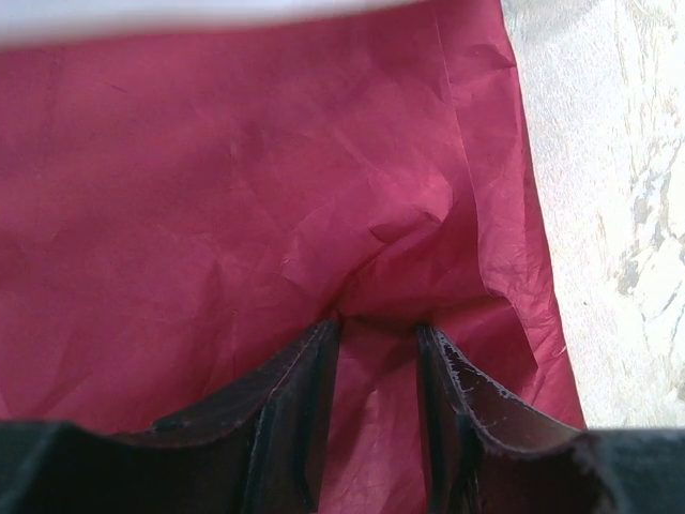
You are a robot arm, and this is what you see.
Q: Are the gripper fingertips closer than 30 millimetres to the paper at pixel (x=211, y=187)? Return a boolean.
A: False
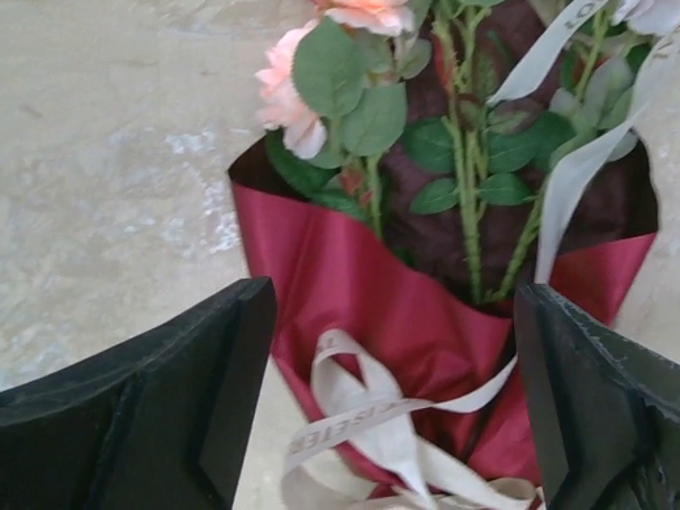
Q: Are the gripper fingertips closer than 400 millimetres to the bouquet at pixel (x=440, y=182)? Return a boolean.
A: True
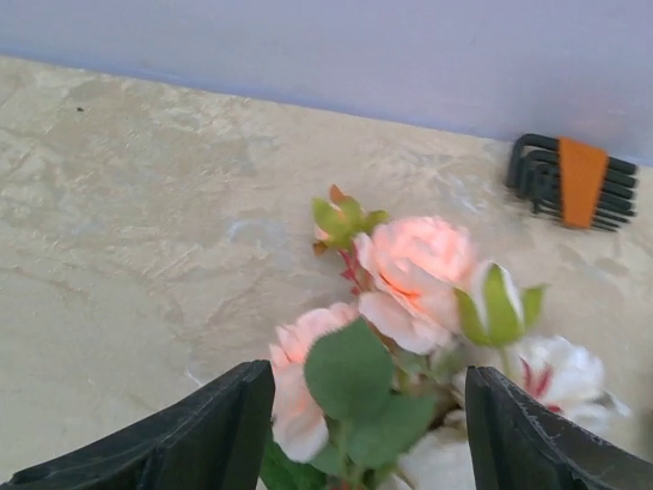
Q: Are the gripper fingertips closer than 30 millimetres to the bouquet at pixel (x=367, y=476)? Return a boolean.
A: False
